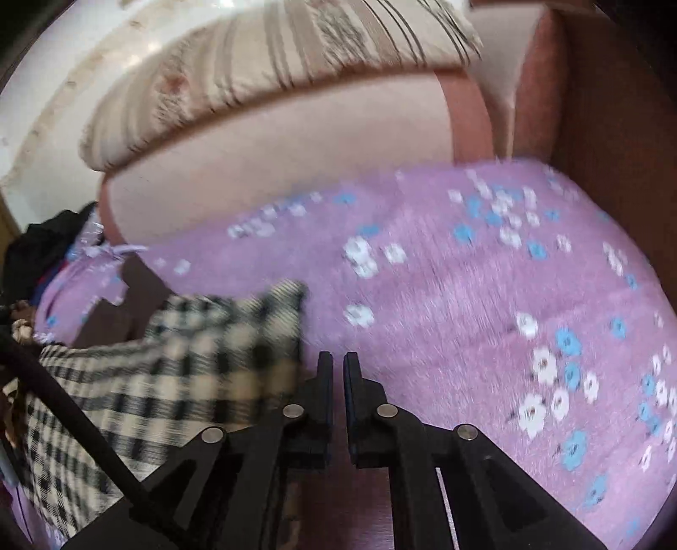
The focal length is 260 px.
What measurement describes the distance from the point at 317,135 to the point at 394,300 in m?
0.268

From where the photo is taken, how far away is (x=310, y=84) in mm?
281

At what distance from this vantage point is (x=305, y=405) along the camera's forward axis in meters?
0.084

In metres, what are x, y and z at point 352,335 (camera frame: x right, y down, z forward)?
(0.013, 0.032, 0.187)

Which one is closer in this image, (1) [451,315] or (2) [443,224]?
(1) [451,315]

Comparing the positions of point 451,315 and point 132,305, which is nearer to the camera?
point 451,315

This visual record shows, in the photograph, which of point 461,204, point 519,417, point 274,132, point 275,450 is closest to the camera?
point 275,450

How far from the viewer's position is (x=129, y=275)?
0.723 feet

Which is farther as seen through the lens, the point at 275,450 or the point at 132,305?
the point at 132,305

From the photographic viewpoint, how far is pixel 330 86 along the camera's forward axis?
0.931 feet

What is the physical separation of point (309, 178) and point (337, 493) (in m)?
0.372

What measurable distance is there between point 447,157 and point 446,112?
76 millimetres

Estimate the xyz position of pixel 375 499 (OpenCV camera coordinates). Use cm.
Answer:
(2.4, 11.7, 11.0)

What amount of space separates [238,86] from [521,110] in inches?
18.12

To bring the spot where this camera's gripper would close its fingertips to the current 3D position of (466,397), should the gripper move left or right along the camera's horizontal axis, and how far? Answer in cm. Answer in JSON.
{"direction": "right", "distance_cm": 8.2}

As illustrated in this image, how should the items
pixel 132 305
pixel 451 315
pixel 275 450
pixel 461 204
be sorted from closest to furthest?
pixel 275 450, pixel 451 315, pixel 132 305, pixel 461 204

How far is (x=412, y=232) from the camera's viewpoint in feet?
0.811

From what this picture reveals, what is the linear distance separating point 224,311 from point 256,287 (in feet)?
0.142

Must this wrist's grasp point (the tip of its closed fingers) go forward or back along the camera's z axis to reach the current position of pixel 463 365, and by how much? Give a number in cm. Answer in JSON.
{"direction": "forward", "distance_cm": 2.3}

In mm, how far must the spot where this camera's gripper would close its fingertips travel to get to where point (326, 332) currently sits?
64

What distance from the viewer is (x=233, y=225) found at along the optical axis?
0.342 metres

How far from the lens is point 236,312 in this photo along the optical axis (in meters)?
0.203

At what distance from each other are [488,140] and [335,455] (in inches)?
19.20

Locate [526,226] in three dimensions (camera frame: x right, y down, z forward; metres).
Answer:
(0.210, -0.070, 0.221)

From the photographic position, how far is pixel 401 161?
349 mm

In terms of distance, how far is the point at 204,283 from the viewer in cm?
26.4

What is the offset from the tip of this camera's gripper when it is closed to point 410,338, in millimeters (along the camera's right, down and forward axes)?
(52, -3, 46)
